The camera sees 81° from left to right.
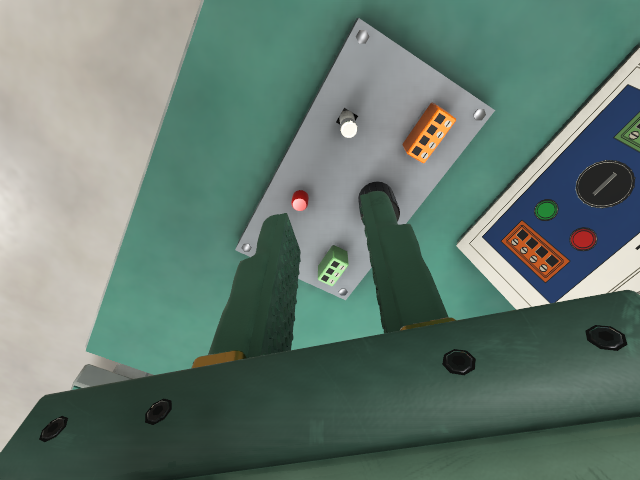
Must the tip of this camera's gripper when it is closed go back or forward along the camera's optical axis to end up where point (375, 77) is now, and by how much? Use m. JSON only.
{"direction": "forward", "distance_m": 0.079}

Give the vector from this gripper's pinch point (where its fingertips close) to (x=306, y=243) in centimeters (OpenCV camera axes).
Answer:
(-1.4, 0.9, 14.3)

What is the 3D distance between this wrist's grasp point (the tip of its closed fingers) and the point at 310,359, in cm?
9.2

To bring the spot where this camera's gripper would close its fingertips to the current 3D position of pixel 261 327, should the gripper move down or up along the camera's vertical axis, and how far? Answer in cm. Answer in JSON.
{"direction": "down", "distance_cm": 2.9}

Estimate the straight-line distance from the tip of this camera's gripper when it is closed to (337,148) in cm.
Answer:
11.7

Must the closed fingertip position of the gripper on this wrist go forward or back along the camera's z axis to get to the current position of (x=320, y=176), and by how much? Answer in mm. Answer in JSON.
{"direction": "forward", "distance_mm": 114}

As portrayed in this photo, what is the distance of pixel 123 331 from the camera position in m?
0.37

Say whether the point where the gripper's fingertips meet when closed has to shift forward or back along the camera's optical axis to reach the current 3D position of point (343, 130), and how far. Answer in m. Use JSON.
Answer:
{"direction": "forward", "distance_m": 0.071}

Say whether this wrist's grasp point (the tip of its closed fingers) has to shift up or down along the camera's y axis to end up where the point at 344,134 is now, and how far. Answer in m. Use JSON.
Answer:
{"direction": "up", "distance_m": 0.057}

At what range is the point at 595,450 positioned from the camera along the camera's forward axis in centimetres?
4.2

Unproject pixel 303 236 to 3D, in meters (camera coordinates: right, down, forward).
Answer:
(-0.013, -0.003, 0.292)

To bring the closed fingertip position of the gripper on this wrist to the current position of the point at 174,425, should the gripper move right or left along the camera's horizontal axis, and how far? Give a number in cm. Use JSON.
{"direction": "left", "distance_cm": 2.7}

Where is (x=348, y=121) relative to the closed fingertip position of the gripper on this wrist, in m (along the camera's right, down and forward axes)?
(0.013, -0.064, 0.068)

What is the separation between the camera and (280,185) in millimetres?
270

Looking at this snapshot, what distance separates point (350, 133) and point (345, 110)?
3.0cm

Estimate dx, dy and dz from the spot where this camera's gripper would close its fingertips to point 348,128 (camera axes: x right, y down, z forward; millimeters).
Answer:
(13, -60, 70)

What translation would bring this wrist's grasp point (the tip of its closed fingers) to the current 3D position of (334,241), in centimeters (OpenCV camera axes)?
(0.8, 0.8, 14.2)

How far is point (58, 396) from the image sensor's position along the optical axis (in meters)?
0.07
